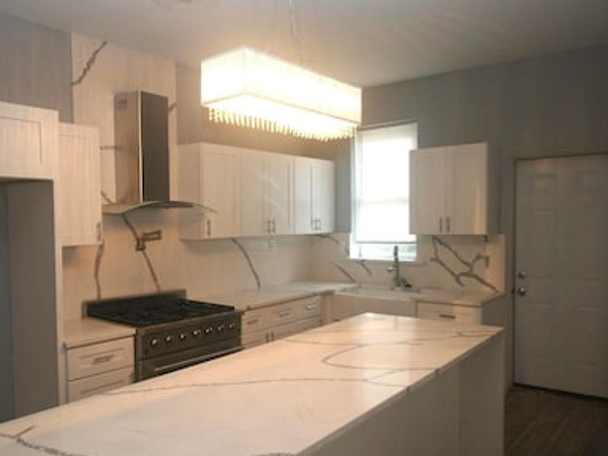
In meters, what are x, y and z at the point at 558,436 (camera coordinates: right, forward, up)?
(1.73, 3.88, -1.43)

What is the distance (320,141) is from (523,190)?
2027 millimetres

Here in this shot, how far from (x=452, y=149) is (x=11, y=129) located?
3428 millimetres

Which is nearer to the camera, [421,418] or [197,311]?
[421,418]

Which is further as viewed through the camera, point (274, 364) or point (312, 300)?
point (312, 300)

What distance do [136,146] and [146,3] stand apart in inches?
37.4

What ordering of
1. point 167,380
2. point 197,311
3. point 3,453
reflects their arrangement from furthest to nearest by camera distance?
point 197,311, point 167,380, point 3,453

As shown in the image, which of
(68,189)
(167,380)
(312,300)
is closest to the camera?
(167,380)

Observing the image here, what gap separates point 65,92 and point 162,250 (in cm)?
135

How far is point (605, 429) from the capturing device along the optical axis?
13.2 ft

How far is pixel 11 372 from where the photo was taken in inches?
126

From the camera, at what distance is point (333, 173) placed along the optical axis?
224 inches

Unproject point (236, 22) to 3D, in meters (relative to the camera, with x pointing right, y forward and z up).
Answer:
(-0.43, 3.49, 1.28)

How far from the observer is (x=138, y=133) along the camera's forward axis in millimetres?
3743

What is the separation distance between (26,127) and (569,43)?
381 cm

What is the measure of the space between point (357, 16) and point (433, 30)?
0.66m

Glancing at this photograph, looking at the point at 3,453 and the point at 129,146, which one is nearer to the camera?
the point at 3,453

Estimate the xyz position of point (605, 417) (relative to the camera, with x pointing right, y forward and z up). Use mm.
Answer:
(2241, 4267, -1422)

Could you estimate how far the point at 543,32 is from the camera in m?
4.04

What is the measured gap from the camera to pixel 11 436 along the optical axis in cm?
153

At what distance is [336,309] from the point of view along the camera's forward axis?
16.8 feet

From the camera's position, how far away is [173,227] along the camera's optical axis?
14.1 feet

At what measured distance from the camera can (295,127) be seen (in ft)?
8.02
